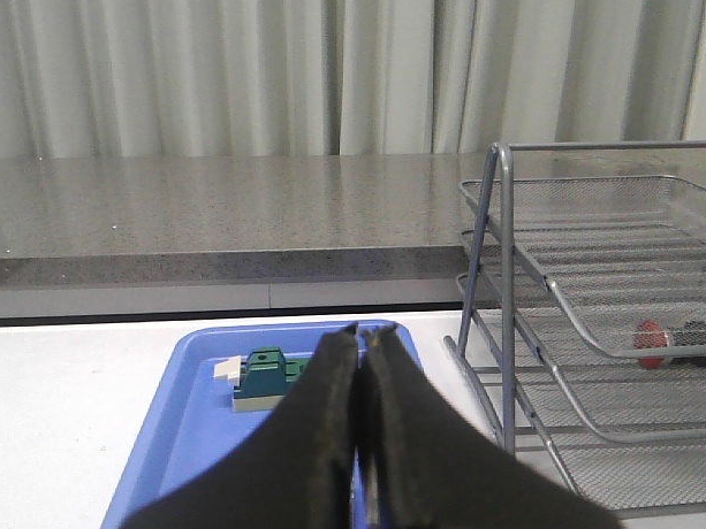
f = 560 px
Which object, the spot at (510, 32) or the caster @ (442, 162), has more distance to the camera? I don't see any caster in this image.
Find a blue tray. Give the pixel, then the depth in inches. (183, 423), 21.7 inches
